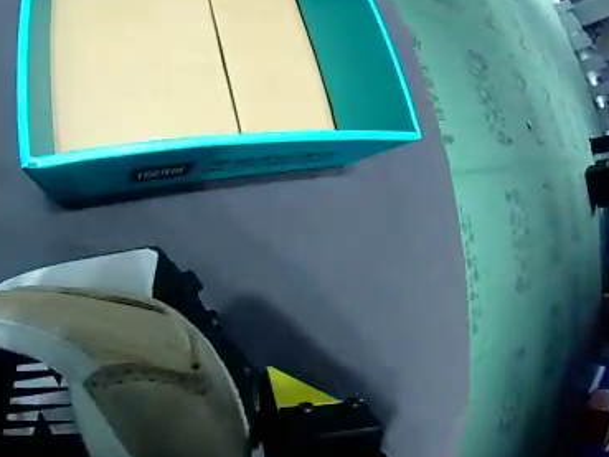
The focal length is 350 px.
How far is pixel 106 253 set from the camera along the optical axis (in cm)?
31.5

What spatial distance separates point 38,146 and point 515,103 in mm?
3367

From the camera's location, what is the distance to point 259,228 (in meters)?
0.40

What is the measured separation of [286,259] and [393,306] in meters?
0.19

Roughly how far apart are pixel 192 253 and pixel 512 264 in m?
2.50

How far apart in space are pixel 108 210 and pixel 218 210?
0.400 feet

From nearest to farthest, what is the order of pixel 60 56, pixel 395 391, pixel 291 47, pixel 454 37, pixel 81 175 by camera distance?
pixel 81 175 < pixel 60 56 < pixel 291 47 < pixel 395 391 < pixel 454 37

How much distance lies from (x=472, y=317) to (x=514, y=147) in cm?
144.1

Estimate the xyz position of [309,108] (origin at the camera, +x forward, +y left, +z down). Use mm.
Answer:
(452, -11, -161)

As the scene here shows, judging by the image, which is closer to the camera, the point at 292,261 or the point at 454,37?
the point at 292,261

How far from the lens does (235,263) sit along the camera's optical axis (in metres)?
0.39

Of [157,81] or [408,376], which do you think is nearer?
[157,81]

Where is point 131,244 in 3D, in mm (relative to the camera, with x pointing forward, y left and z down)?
(329, 177, 16)

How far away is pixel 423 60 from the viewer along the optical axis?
6.303ft

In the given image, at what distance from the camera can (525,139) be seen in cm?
258.3

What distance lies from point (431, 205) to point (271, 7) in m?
0.40

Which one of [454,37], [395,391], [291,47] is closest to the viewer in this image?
[291,47]

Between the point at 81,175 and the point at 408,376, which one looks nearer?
the point at 81,175

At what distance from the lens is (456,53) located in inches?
85.18

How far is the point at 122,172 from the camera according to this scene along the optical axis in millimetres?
248

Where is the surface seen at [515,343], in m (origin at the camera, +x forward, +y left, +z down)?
(2.234, -1.670, 0.833)

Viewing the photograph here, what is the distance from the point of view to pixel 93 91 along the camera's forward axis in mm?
312

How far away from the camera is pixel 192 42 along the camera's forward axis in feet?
1.23
